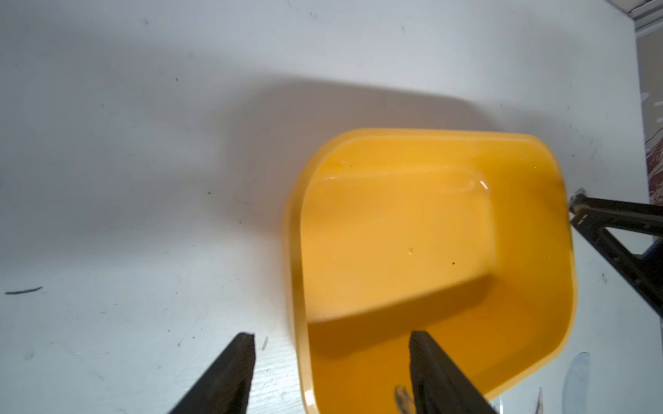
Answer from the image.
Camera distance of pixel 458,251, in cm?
approximately 24.4 cm

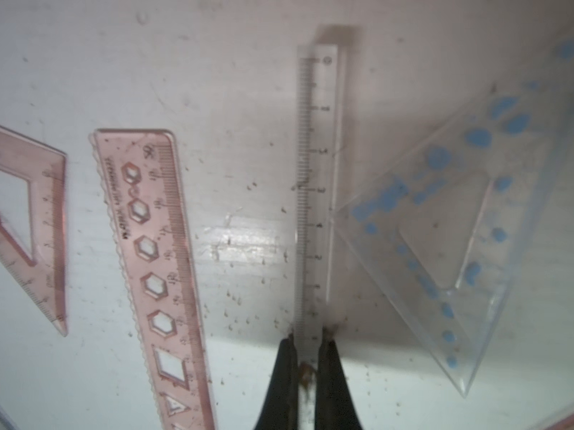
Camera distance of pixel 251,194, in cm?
approximately 8.5 cm

